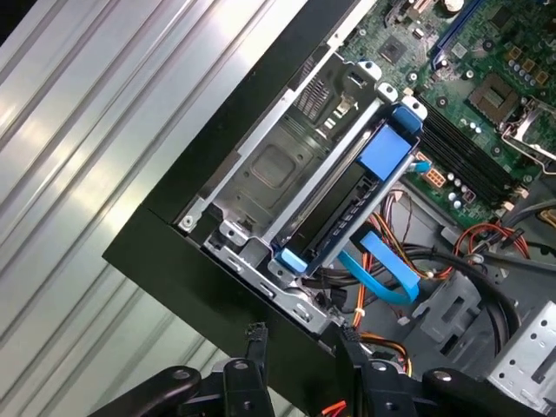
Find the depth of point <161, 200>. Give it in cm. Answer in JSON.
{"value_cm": 17.9}
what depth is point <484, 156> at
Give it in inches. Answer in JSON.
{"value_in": 13.6}
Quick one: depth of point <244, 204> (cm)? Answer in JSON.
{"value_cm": 35.5}
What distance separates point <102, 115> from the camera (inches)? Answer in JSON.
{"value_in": 13.7}
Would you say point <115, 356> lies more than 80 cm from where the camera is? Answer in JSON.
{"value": false}
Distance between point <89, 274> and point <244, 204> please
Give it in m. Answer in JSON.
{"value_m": 0.177}
